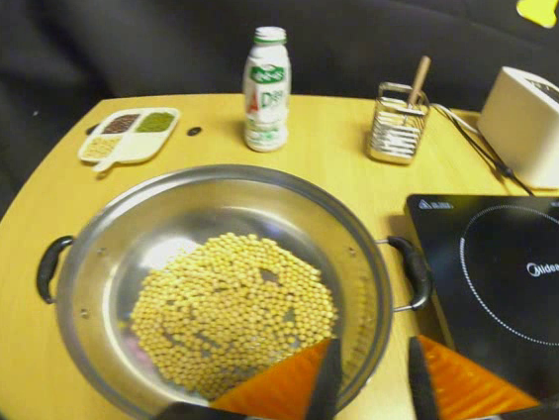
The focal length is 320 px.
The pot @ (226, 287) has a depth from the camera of 30.4 centimetres.
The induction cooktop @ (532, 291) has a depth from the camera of 22.1 centimetres.
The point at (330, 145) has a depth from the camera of 50.2 centimetres.
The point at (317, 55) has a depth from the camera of 61.6 centimetres.
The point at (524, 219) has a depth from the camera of 28.9 centimetres.
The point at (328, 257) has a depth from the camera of 30.7 centimetres.
